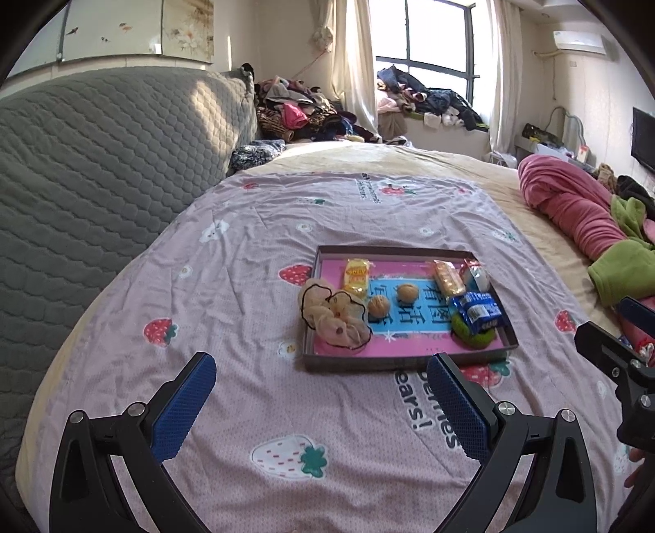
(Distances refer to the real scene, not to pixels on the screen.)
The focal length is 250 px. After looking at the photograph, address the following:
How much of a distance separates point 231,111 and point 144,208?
833mm

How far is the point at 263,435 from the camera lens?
9.10 inches

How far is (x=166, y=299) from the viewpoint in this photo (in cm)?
38.3

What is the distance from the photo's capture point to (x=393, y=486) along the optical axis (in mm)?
180

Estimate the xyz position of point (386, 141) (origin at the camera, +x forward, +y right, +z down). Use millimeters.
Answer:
(2090, 597, -1321)

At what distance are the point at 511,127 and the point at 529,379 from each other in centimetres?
315.2

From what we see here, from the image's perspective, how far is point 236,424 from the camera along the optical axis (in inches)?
9.33

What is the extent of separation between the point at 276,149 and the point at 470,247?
112.9cm

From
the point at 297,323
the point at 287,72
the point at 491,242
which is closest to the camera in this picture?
the point at 297,323

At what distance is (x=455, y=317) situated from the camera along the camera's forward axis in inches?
12.96

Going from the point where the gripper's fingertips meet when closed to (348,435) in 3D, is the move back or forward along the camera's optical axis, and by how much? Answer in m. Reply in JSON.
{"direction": "forward", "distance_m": 0.104}

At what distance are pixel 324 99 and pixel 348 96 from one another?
1.489 feet

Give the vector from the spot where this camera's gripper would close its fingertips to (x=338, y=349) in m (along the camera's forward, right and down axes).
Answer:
(0.181, 0.019, 0.051)

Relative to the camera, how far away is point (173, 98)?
622 mm

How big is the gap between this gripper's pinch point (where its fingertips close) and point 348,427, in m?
0.168

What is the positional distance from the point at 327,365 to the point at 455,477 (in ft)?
0.672

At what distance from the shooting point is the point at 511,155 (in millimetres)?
2001

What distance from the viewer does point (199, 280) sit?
42.5cm

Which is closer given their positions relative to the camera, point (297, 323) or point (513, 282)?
point (297, 323)

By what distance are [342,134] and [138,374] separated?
1.914m

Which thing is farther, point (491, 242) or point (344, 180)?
point (344, 180)

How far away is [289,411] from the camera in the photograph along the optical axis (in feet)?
0.841

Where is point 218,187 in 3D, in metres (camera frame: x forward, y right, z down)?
(0.759, -0.353, -0.314)

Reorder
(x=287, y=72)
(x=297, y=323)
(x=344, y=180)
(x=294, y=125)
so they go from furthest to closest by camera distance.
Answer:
(x=287, y=72)
(x=294, y=125)
(x=344, y=180)
(x=297, y=323)

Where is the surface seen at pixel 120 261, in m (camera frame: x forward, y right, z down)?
(0.480, -0.504, -0.048)

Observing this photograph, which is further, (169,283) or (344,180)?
(344,180)

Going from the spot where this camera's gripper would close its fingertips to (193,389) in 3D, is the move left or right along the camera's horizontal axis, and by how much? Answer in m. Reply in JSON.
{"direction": "left", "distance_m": 0.053}
